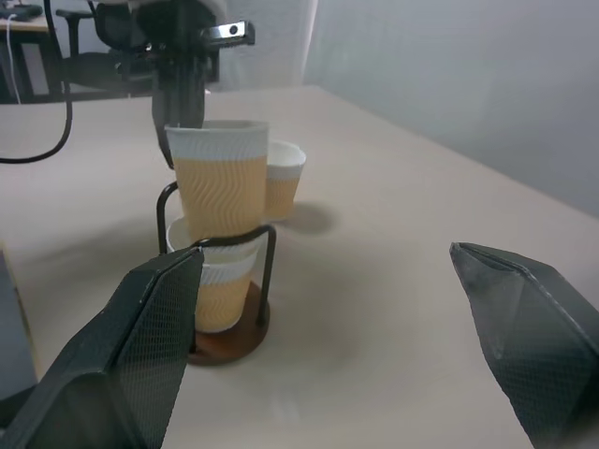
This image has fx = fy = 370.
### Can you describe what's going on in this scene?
A robot's dark gripper fingers frame a pale tabletop where a dark wire holder with a brown round base has a tan and white paper cup in it. Another cup is right above that one, with a second robotic arm or gripper just behind it, and a third cup stands on the table further back.

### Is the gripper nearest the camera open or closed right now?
It is open, with a wide gap between its two dark fingers.

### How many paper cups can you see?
There are three paper cups in view.

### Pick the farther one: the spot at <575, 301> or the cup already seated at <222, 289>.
the cup already seated at <222, 289>

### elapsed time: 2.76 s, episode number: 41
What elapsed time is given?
The elapsed time is 2.76 s.

